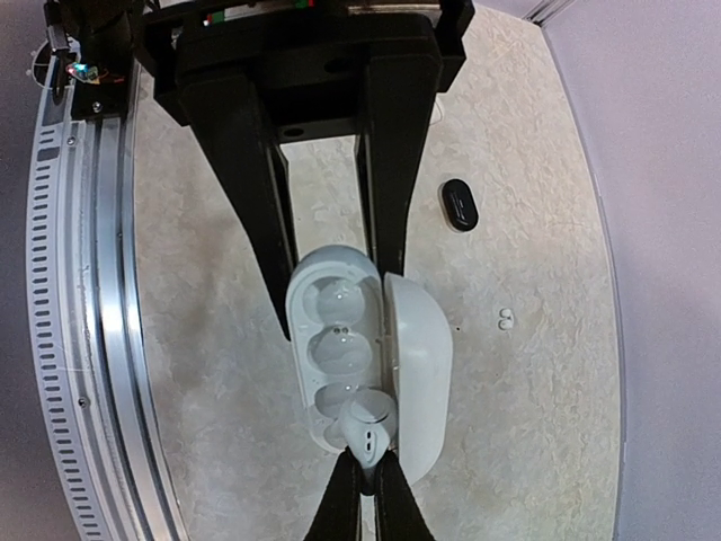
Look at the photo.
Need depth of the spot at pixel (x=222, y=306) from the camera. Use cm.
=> Around 36.5 centimetres.
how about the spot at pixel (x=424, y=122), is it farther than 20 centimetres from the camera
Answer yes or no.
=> no
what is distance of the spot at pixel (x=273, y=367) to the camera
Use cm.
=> Roughly 37.4 centimetres from the viewpoint.
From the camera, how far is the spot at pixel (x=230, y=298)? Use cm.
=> I'd estimate 36.8 centimetres.
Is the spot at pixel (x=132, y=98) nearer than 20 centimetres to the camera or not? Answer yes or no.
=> no
